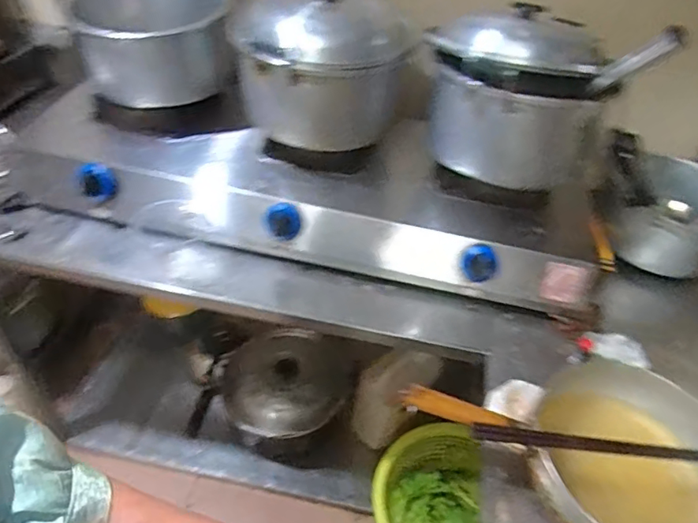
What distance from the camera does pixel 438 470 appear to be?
3.965ft

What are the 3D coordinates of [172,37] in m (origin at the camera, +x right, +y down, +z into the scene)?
(-0.271, -0.344, 0.843)

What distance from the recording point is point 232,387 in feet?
4.214

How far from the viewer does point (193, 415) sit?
4.518ft

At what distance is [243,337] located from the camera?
4.711 ft

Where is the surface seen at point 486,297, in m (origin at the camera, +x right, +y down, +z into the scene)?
(0.216, 0.057, 0.830)

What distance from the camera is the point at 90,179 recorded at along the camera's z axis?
88.9cm

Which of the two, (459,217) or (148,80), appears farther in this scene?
(148,80)

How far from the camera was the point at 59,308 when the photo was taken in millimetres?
1361

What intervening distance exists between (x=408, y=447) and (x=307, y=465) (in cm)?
25.2

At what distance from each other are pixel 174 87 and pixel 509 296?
0.697m

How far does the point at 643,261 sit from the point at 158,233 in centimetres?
83.5

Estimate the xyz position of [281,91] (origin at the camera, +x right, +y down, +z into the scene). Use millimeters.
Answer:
(-97, -245, 781)

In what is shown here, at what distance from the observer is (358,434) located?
4.115 feet

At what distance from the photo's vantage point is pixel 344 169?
0.903 meters

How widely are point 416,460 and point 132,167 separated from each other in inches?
33.81

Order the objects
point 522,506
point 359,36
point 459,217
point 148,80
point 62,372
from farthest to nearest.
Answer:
1. point 62,372
2. point 148,80
3. point 459,217
4. point 359,36
5. point 522,506

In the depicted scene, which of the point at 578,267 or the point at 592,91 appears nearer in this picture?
the point at 592,91

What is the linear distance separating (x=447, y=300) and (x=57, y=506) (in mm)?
639

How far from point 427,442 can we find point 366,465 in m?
0.157

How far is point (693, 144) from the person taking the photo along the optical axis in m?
1.006

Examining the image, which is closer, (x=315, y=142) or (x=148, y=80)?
(x=315, y=142)

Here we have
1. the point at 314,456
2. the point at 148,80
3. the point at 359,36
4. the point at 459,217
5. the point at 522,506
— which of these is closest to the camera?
the point at 522,506
